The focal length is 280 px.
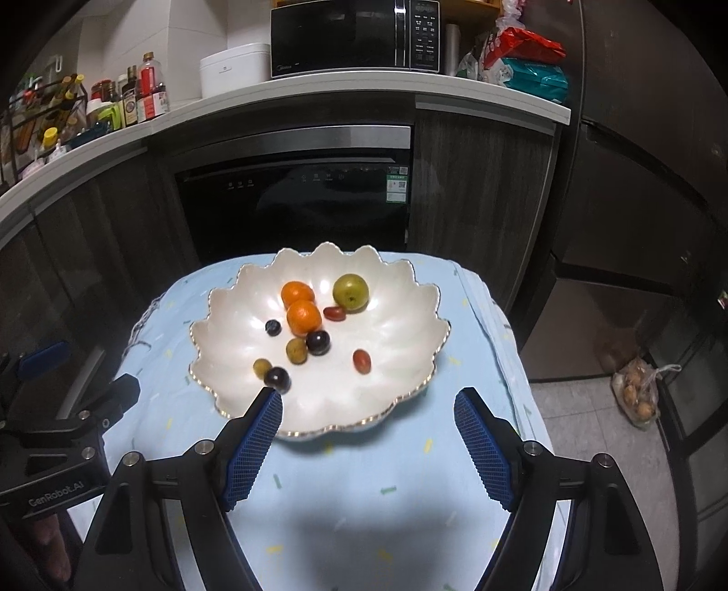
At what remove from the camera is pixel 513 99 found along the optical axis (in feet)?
1.20

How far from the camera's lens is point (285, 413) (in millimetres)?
263

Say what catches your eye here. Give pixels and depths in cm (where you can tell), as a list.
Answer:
- blueberry (272, 328): 34.4 cm
- microwave (355, 36)
- green fruit (350, 292): 35.5 cm
- white scalloped bowl (401, 296): 35.8 cm
- light blue tablecloth (364, 495): 21.0 cm

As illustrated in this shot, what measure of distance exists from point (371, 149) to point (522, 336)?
0.62 meters

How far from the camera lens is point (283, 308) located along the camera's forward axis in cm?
38.0

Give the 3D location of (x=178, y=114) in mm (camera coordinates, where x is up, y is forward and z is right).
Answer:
(448, 398, -427)

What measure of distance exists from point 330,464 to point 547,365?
795 millimetres

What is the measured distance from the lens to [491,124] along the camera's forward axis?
436 millimetres

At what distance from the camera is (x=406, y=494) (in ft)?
0.69

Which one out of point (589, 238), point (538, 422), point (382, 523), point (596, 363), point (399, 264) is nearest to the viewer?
point (382, 523)

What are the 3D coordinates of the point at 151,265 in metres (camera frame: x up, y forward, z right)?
(0.122, 0.553, -0.554)

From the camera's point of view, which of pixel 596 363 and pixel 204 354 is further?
pixel 596 363

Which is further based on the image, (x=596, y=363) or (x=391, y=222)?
(x=596, y=363)

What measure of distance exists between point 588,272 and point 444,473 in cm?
60.3

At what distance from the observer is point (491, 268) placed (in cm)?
67.6

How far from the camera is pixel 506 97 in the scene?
365 millimetres

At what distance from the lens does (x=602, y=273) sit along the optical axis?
0.52 metres

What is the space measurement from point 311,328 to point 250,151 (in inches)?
18.03
